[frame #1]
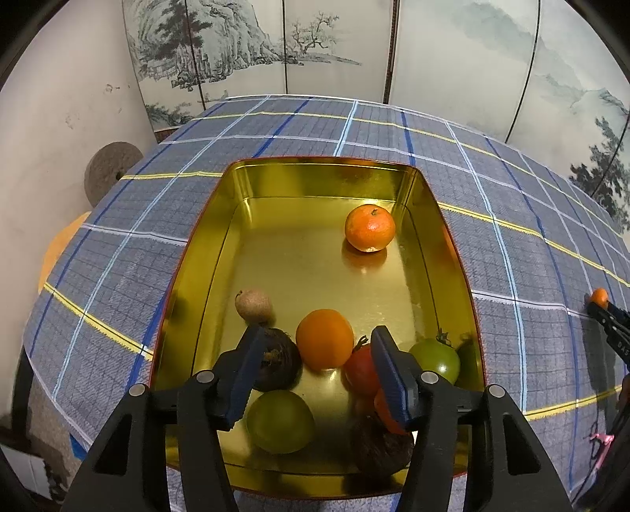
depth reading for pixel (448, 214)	23.3 cm
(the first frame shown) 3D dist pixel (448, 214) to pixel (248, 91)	115.9 cm
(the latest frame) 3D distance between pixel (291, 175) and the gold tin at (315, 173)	2.3 cm
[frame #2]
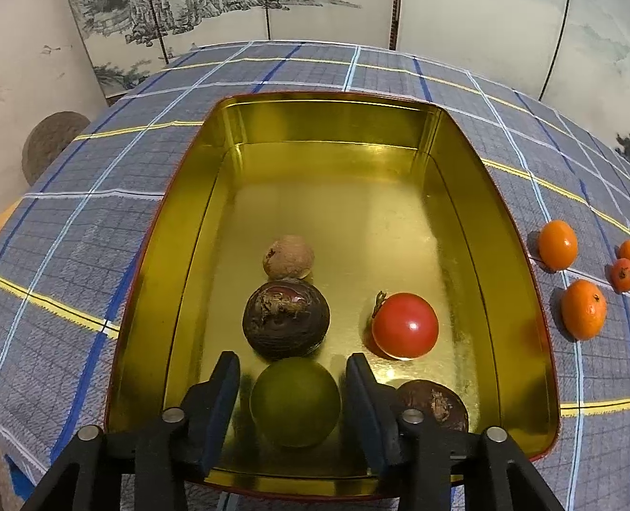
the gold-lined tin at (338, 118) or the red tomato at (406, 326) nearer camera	The red tomato
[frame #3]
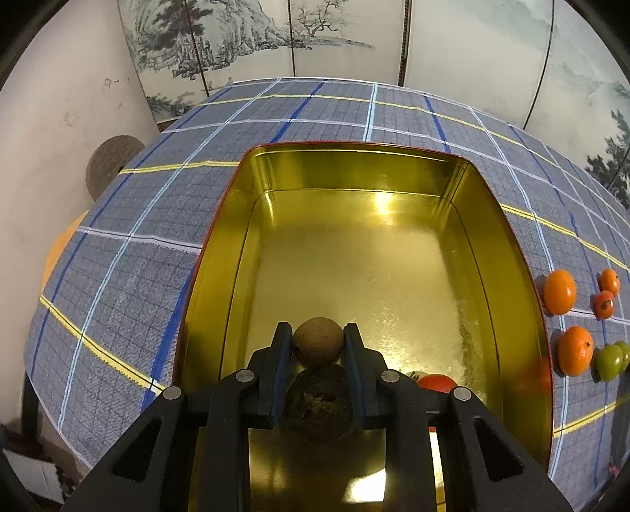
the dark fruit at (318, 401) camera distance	9.3 cm
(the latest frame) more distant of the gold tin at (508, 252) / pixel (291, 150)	Pixel (291, 150)
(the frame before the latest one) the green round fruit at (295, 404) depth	9.5 cm
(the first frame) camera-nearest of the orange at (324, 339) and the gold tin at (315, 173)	The orange
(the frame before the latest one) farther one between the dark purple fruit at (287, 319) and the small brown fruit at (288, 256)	The small brown fruit
